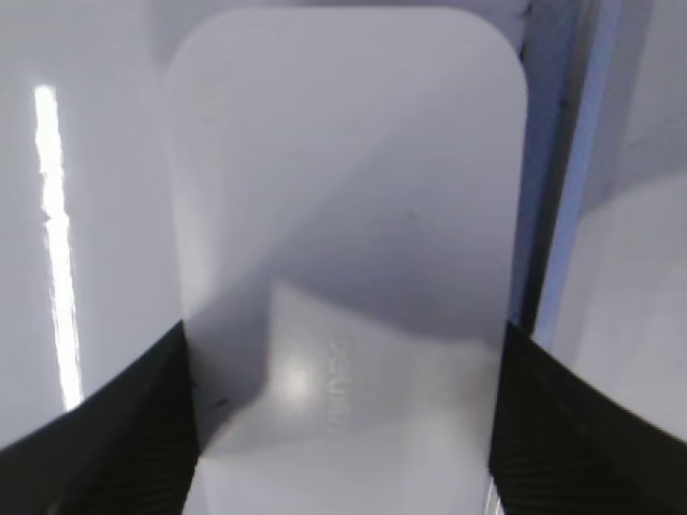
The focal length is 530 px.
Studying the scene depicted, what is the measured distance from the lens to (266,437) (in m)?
0.112

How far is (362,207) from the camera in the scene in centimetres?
9.7

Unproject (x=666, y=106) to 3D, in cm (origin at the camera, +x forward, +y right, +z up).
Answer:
(11.9, 7.1, 2.9)

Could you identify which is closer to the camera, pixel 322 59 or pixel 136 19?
pixel 322 59

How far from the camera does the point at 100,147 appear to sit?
130 millimetres

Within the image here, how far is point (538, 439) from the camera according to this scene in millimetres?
85

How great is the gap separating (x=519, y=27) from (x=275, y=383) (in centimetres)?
9.1

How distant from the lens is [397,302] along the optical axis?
0.333 ft

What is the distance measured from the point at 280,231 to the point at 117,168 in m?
0.058

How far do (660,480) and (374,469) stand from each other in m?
0.064

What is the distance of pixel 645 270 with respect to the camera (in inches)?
5.16

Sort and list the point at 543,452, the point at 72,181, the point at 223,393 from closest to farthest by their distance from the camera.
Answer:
1. the point at 543,452
2. the point at 223,393
3. the point at 72,181

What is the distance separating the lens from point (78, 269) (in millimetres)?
142

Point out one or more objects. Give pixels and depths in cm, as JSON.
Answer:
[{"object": "eraser", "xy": [344, 216], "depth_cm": 9.7}]

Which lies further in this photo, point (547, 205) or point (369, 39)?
point (547, 205)

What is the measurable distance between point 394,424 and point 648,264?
0.075m

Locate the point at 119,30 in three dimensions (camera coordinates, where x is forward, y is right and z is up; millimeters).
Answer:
(120, -51, 47)

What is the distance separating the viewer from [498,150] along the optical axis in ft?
0.305
